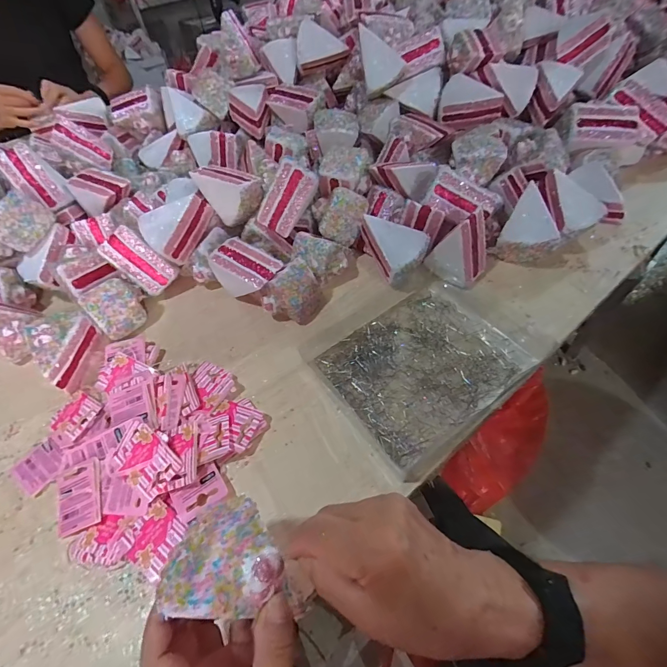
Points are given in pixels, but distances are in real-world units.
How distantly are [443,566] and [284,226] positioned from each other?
42.6 centimetres

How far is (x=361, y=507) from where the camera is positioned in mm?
216

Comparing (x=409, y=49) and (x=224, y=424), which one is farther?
(x=409, y=49)

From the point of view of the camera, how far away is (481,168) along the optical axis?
1.676 feet

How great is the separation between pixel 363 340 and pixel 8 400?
17.07 inches

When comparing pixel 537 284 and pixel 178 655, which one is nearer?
pixel 178 655

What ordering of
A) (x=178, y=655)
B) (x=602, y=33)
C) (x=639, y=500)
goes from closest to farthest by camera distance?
(x=178, y=655)
(x=602, y=33)
(x=639, y=500)

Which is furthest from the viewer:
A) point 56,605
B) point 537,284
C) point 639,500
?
point 639,500

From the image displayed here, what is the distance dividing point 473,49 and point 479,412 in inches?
21.45

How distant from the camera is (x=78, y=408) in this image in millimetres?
397

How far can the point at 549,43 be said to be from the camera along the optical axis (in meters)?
0.648

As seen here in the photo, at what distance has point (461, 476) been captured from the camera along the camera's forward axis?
1.002 meters

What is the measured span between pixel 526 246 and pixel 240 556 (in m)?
0.461

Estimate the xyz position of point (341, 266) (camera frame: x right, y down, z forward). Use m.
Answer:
(0.011, -0.089, 0.480)

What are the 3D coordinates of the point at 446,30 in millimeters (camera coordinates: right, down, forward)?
(194, -521, 623)

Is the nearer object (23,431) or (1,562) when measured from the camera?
(1,562)

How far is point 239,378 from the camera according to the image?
42.0 centimetres

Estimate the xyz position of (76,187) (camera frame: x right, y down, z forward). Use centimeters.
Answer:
(-39.1, -22.1, 54.2)

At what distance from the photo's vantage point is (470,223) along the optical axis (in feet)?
1.396

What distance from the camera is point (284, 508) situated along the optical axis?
33.1 centimetres

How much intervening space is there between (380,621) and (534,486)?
1258mm

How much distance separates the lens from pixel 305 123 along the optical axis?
61.2 cm

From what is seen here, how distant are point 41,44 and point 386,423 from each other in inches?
56.46
